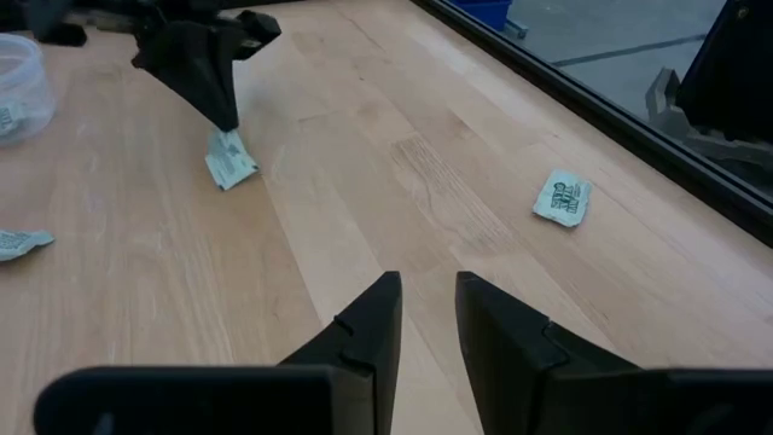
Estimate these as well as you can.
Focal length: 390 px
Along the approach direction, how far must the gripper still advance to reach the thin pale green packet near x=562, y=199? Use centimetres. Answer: ~18.2 cm
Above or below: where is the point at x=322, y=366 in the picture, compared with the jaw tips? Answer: below
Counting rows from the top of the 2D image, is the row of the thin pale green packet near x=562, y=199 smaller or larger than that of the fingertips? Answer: smaller
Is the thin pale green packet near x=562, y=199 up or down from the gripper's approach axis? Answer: down
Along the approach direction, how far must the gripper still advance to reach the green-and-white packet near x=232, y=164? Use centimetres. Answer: ~20.2 cm
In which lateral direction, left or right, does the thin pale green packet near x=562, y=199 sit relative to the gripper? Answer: right
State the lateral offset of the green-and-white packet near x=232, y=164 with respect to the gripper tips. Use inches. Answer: 5.2 in to the left
